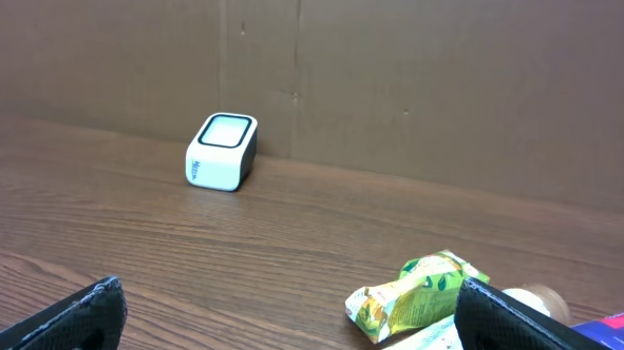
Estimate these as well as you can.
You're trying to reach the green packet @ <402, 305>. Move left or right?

Right.

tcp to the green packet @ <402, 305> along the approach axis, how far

14.5 centimeters.

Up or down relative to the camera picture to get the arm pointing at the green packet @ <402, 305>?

Down.

